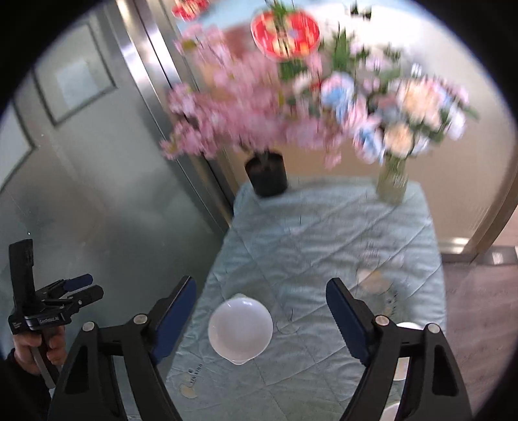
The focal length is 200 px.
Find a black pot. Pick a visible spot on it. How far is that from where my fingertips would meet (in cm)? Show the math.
Where the fingertips would meet: pixel (262, 277), depth: about 12.9 cm
Black pot: pixel (265, 170), depth: about 58.6 cm
Forward = object depth - fingertip depth = 58.6 - 12.9 = 45.7 cm
Right of the fingertips: about 1.4 cm
Down from the fingertips: about -19.7 cm
Distance = sqrt(forward^2 + right^2 + down^2) = sqrt(45.7^2 + 1.4^2 + (-19.7)^2) = 49.8 cm
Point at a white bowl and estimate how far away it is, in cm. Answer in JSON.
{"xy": [240, 325], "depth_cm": 38.8}
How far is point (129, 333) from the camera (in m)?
0.06
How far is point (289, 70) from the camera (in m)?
0.34
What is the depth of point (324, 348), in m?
0.31
